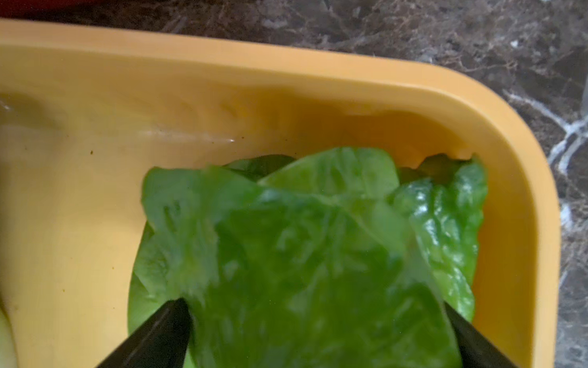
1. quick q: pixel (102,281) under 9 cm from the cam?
No
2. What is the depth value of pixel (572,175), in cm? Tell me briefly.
Looking through the camera, pixel (572,175) is about 15.1 cm away.
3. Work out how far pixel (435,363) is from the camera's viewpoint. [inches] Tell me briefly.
Pixel (435,363) lies at roughly 2.5 in from the camera.
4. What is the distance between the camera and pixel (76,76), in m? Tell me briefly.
Pixel (76,76) sits 0.104 m from the camera.
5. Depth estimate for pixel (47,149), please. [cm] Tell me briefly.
From the lens, pixel (47,149) is about 15.3 cm away.
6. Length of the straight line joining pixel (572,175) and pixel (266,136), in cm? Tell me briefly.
A straight line from pixel (572,175) to pixel (266,136) would be 18.1 cm long.
